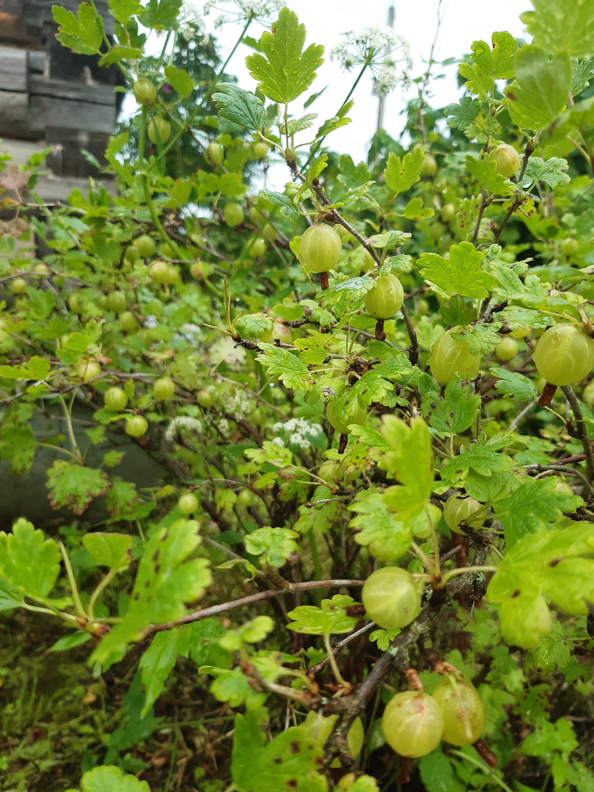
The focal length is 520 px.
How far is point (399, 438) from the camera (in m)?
0.123
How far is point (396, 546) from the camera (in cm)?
13.0
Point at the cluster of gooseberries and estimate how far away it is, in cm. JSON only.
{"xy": [433, 714], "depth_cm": 13.0}
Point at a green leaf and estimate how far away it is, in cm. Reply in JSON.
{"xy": [159, 586], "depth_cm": 11.9}
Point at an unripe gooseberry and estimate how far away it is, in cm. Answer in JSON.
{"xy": [459, 710], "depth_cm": 13.7}
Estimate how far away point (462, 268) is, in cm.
16.4
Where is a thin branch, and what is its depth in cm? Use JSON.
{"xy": [250, 601], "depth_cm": 15.1}
